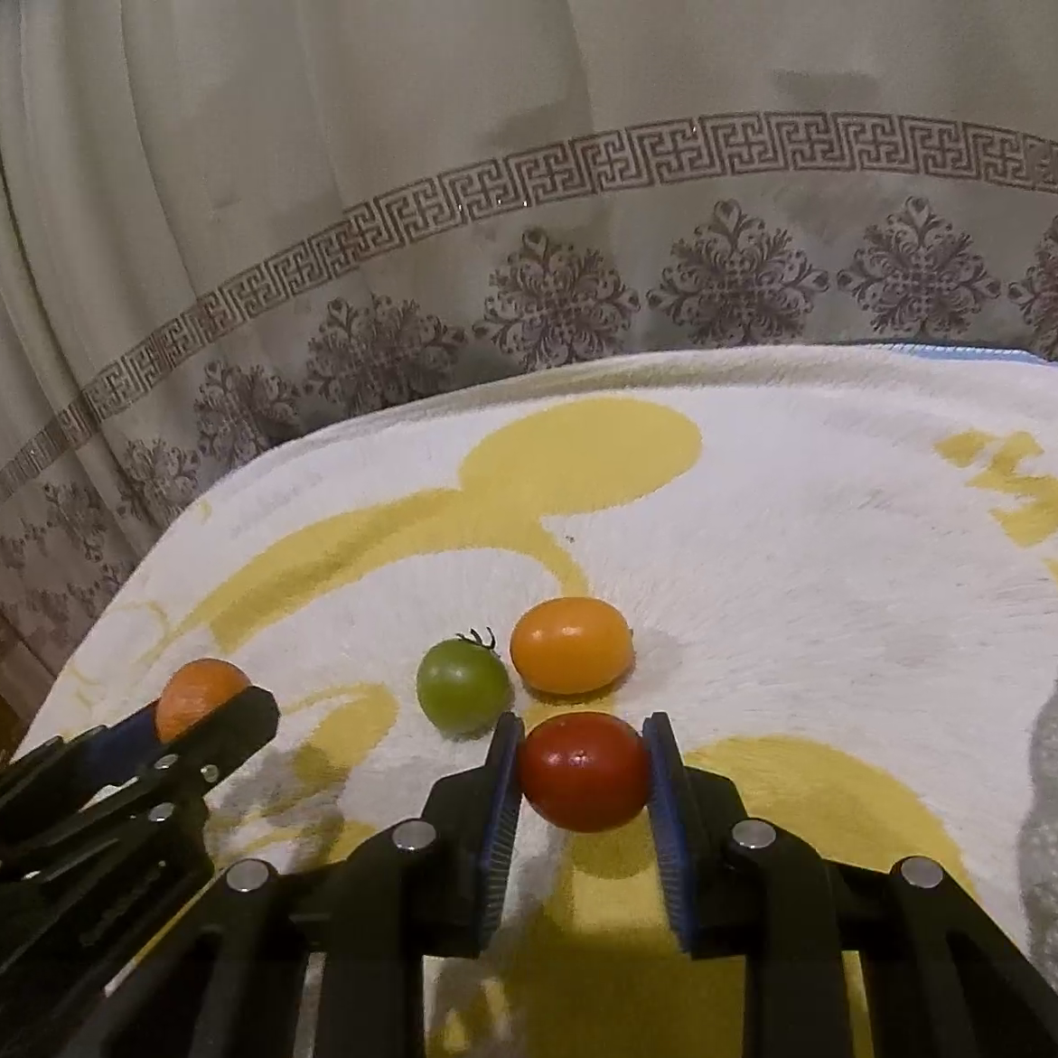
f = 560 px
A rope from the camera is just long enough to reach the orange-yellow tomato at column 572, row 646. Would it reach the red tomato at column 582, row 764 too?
yes
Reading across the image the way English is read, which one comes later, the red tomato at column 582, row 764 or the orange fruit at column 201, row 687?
the red tomato
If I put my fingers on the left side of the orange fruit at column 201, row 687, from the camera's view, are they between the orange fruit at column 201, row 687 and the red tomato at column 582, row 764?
no
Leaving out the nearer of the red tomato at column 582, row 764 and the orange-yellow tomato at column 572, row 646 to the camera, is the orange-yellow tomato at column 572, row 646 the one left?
yes
